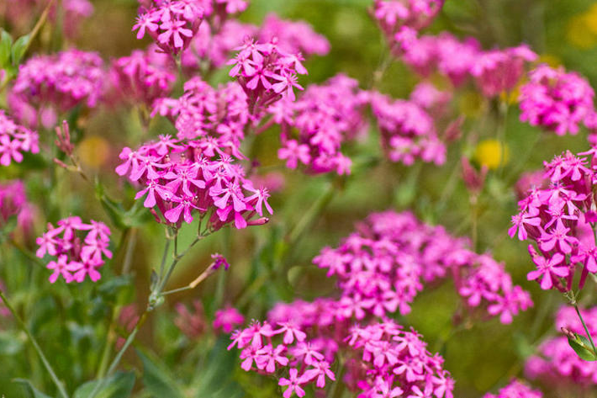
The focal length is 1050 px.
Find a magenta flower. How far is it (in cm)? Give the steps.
Position in the image: (75, 249)
Edge pixels: (36, 254), (108, 244)
Apparent span = sqrt((108 - 36)**2 + (254 - 244)**2) = 73 px
Actual span ~ 2.7 cm
Depth = focal length * actual span / apparent span = 1050 * 2.7 / 73 = 38.8 cm
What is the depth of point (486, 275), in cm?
41.9
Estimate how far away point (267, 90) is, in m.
0.37
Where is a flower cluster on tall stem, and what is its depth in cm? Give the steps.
Position in the image: (193, 184)
Edge pixels: (119, 157), (271, 211)
Apparent span = sqrt((271 - 119)**2 + (211 - 157)**2) = 161 px
Actual span ~ 5.3 cm
Depth = focal length * actual span / apparent span = 1050 * 5.3 / 161 = 34.6 cm
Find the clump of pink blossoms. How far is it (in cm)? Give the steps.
Position in the image: (414, 263)
Edge pixels: (316, 257), (526, 292)
Apparent span = sqrt((526 - 316)**2 + (292 - 257)**2) = 213 px
Actual span ~ 8.5 cm
Depth = focal length * actual span / apparent span = 1050 * 8.5 / 213 = 41.9 cm
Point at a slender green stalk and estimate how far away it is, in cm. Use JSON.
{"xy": [44, 19], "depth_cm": 41.8}
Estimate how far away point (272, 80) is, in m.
0.38
